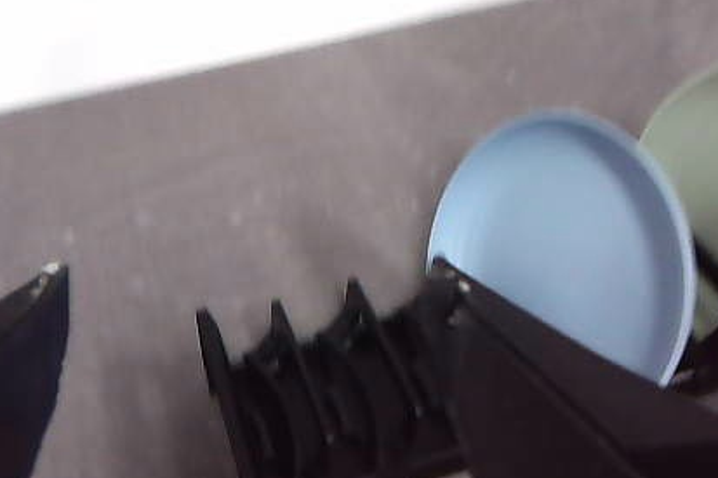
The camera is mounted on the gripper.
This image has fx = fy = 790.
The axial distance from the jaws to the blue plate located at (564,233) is 13 inches.
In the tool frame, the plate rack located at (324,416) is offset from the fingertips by 2 inches right, 10 inches down and 10 inches forward.
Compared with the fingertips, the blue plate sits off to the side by 8 inches right.
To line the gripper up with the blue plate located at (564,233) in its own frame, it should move 8 inches right and 7 inches down.
